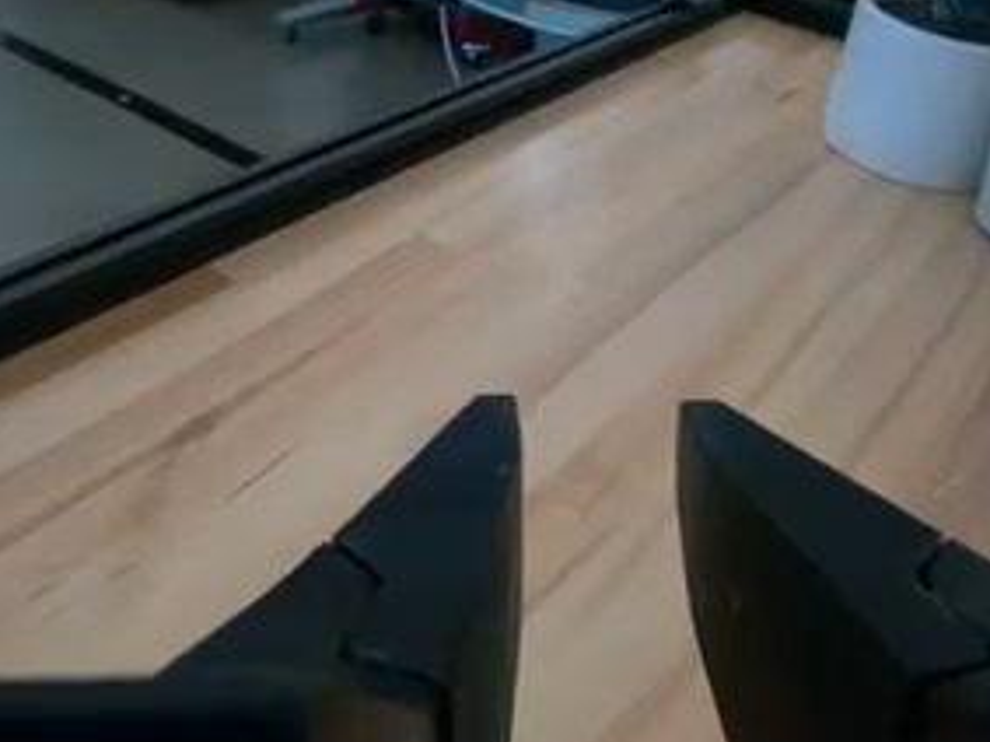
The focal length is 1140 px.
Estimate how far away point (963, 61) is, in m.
0.535
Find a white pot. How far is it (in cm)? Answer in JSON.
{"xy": [921, 82], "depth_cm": 54.7}
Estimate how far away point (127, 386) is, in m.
0.352
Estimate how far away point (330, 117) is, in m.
2.698
